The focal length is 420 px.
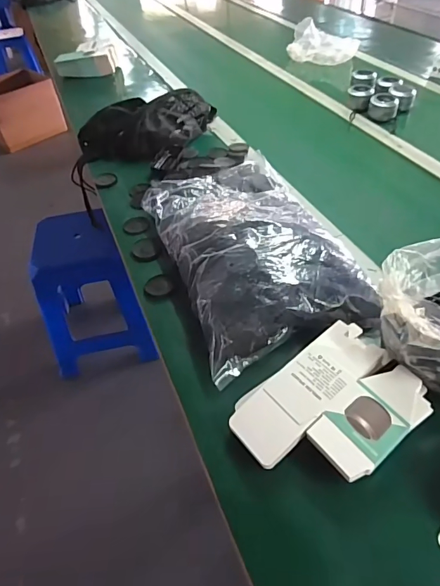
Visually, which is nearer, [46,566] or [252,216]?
[252,216]

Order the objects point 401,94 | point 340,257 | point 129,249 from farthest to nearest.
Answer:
point 401,94, point 129,249, point 340,257

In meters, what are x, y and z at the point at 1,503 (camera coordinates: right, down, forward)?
(-0.676, 0.649, 1.357)

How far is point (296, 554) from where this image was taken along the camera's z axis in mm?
444

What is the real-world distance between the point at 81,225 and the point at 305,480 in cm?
110.4

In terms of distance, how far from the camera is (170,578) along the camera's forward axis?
1.354 m

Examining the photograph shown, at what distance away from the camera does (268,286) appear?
0.590 meters

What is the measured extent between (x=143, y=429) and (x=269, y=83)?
4.232ft

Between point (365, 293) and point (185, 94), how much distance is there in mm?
783

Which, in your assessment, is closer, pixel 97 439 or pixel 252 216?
pixel 252 216

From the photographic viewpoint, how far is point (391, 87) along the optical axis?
1.165 metres

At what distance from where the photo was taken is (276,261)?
0.621 meters

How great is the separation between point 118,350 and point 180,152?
2.555 ft

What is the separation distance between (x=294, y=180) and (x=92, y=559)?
49.61 inches

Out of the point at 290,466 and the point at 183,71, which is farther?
the point at 183,71

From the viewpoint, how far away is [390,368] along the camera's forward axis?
52.1 centimetres

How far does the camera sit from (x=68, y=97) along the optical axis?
1.489 meters

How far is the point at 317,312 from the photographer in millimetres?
585

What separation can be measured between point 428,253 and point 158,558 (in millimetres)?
1309

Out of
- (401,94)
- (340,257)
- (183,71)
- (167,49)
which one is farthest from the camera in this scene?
(167,49)

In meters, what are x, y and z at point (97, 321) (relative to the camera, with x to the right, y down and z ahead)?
(-0.540, 0.122, 1.863)

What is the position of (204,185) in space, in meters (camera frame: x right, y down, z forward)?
(-0.032, -0.227, 0.858)

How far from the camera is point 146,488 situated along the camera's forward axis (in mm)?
1455
